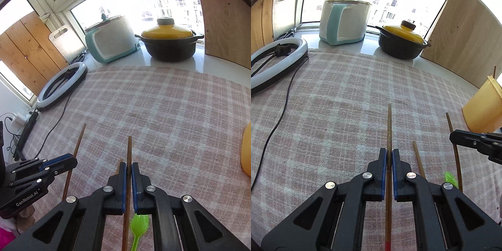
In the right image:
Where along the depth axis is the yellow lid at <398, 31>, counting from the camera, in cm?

Approximately 26.1 centimetres.

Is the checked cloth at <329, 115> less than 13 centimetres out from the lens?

no

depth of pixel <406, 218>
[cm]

It's 12.4 centimetres away.

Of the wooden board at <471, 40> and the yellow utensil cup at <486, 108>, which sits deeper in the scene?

The more distant is the wooden board.

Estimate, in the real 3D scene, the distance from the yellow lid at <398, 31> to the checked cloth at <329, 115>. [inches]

approx 11.8 inches

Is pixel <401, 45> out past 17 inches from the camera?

no

